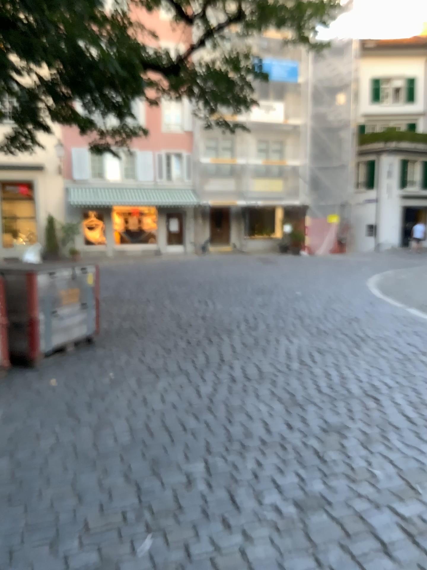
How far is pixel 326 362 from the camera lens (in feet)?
16.3

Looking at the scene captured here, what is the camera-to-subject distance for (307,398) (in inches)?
156

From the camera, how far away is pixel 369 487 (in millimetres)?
2566

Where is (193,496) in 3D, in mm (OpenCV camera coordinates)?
(-100, 1141, 2502)

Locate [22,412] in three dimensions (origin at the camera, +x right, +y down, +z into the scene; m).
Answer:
(-1.47, 1.03, 3.68)

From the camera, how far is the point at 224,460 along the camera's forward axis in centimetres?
289

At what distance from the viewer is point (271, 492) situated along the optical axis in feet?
8.30

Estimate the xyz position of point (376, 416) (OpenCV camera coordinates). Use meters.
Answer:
(1.22, 1.03, 3.56)

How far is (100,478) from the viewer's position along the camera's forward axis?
8.86ft

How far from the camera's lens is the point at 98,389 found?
420 centimetres

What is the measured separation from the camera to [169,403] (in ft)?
12.8

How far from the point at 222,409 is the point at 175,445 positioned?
71cm

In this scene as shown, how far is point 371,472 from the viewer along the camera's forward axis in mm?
2730

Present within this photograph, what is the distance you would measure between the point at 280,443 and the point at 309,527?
2.99 ft

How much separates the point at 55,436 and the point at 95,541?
1243 mm
